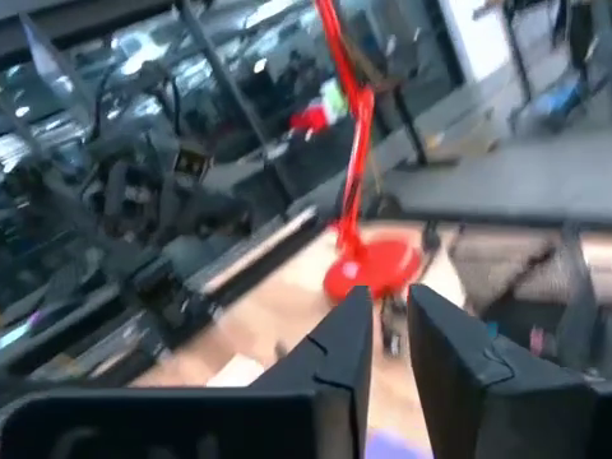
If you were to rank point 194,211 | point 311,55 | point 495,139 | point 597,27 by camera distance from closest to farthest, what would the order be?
point 194,211
point 597,27
point 495,139
point 311,55

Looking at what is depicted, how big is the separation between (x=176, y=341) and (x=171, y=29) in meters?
3.553

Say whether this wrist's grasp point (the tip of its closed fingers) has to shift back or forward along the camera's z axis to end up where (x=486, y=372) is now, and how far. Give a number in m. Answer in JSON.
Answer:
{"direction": "back", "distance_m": 0.048}

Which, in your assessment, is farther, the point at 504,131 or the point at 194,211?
the point at 504,131

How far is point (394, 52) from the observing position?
460.6cm

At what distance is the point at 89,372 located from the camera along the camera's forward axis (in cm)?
82.0

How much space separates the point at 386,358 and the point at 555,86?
3731 millimetres

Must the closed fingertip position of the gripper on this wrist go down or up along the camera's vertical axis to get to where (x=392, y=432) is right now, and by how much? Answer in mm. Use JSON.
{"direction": "down", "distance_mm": 164}

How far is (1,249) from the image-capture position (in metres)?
3.187

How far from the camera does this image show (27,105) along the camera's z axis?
319.1 cm

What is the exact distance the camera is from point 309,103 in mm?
2759

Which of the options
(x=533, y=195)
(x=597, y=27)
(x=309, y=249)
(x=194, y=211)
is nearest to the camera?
(x=194, y=211)

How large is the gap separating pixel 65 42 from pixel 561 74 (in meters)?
4.087

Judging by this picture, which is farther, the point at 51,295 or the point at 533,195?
the point at 533,195

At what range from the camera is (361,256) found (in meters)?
0.629

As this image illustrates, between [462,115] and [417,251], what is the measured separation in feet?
13.592

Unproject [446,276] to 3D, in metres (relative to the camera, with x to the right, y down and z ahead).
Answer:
(0.187, 0.062, 0.529)

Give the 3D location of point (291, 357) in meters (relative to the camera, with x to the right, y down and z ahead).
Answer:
(-0.002, 0.021, 0.067)

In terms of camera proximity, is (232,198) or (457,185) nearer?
(232,198)

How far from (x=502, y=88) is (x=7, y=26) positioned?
172.05 inches

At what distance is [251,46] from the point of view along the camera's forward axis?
388.4 centimetres

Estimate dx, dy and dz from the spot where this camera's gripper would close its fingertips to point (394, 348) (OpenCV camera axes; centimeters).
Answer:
(7.8, 11.6, 35.0)

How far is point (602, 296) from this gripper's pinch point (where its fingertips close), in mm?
364

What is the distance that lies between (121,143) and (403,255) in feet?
1.284

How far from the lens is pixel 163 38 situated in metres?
3.595

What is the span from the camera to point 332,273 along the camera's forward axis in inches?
24.93

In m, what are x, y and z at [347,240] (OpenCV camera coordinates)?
(0.063, 0.016, 0.604)
